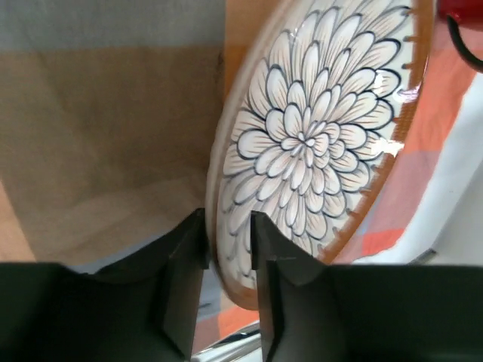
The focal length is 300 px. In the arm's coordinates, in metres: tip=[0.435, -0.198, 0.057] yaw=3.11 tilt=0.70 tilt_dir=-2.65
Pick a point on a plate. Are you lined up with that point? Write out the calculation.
Plate: at (309, 142)
Spot straight below the gripper: (221, 210)
Offset right in the picture ≈ 0.081 m
Offset up in the picture ≈ 0.012 m
Picture right, in the arm's axes = (cos(yaw), sin(yaw)) = (cos(3.11), sin(3.11)) = (-1.000, 0.032)
Picture up, in the arm's axes = (-sin(yaw), cos(yaw)) = (-0.032, -1.000)
Move = offset right × picture right + offset up × picture up = 0.081 × (-1.000, 0.032) + 0.012 × (-0.032, -1.000) = (-0.081, -0.009) m
New position = tip + move = (0.435, -0.198) + (-0.081, -0.009) = (0.354, -0.207) m
Length of the move = √((-0.081)² + (-0.009)²) = 0.081 m
Lined up (within 0.02 m)? 0.081 ≥ 0.02, so no
